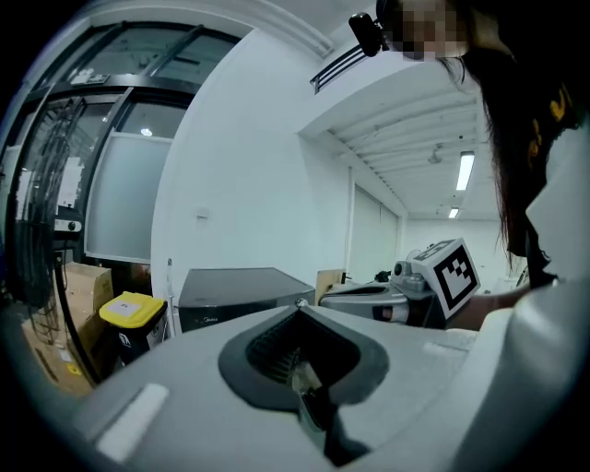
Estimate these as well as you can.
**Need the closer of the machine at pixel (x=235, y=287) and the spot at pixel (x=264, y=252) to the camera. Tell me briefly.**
The machine at pixel (x=235, y=287) is closest.

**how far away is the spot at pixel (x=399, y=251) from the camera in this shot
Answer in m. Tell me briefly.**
Approximately 3.96 meters.

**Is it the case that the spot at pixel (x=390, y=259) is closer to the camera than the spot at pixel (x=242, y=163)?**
No.

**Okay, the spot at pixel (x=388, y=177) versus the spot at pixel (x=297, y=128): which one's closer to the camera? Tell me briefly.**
The spot at pixel (x=297, y=128) is nearer the lens.

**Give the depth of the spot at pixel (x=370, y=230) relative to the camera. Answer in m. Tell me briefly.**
Somewhere near 2.78 meters.

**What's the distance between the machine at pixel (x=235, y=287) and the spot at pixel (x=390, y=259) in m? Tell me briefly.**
Approximately 4.58 meters.

